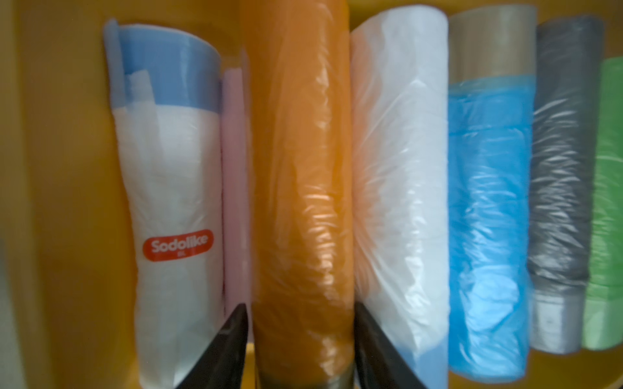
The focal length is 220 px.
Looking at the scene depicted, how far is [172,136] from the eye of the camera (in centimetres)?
8.9

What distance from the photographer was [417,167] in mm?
80

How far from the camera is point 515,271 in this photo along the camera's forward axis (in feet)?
0.31

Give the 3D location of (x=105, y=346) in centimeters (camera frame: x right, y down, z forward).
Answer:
(-7.7, 5.9, 8.6)

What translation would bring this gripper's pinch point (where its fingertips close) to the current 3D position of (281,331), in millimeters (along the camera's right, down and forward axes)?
(-7, -5, -21)

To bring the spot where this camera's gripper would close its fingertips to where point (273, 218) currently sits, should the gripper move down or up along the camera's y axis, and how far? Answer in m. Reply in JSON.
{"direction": "up", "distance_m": 0.041}

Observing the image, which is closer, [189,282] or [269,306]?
[269,306]

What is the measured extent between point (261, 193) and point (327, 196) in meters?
0.02

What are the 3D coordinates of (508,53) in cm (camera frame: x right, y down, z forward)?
(8.2, -5.0, 8.6)

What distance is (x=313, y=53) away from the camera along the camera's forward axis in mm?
68

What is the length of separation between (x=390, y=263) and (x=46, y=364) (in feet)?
0.38

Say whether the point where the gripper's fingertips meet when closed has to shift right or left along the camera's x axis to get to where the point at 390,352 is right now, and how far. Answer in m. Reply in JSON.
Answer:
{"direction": "right", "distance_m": 0.027}

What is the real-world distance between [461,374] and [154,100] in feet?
0.57

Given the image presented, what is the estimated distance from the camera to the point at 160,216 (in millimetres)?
90

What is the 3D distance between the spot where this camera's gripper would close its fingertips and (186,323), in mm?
52

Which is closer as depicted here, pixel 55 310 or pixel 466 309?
pixel 55 310

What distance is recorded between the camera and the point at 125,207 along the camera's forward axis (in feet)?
0.32

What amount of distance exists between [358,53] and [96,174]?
0.352 ft

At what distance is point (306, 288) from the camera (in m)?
0.07

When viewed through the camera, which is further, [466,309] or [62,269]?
[466,309]

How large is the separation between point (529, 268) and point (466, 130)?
0.07 m

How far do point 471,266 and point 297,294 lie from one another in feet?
0.26

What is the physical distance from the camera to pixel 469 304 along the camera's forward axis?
0.10m

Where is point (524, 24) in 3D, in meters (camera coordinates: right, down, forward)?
(0.089, -0.061, 0.086)

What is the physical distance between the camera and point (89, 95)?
8.0cm
